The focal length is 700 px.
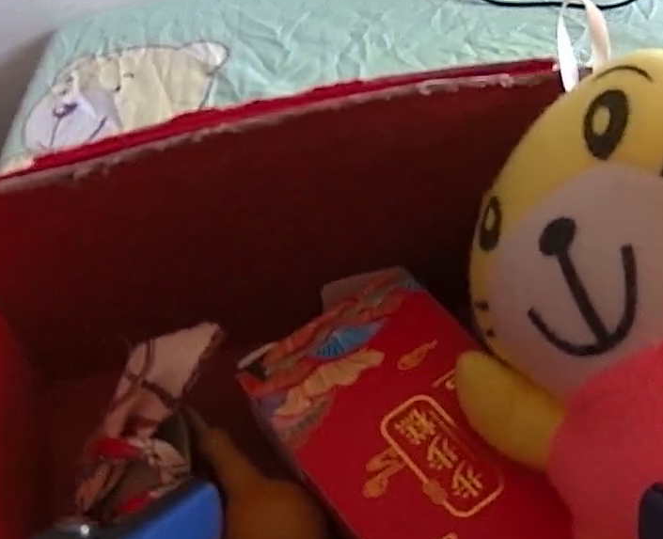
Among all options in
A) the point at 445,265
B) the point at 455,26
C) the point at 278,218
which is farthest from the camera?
the point at 455,26

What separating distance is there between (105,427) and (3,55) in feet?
1.55

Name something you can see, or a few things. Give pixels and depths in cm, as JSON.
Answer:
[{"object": "red packet", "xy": [415, 446], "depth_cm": 22.8}, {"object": "patterned cloth", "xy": [141, 418], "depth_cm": 24.1}]

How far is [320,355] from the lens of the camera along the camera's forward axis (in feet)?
0.84

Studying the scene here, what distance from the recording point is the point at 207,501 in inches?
5.13

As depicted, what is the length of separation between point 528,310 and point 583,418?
3.3 cm

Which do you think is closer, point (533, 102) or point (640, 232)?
point (640, 232)

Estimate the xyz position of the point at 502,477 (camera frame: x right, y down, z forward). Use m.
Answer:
(0.055, 0.067, 0.215)

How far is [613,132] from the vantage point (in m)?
0.17

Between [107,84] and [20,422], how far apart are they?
0.937 feet

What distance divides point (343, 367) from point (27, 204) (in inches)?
5.05

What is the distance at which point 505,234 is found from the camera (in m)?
0.20

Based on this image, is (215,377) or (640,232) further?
(215,377)

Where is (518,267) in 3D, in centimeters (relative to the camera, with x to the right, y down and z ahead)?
(5.2, -0.1, 19.0)

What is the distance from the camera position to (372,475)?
0.22 meters

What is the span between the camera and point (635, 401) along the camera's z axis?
0.527 feet

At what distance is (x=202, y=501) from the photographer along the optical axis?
0.13 meters

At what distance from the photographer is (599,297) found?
0.17m
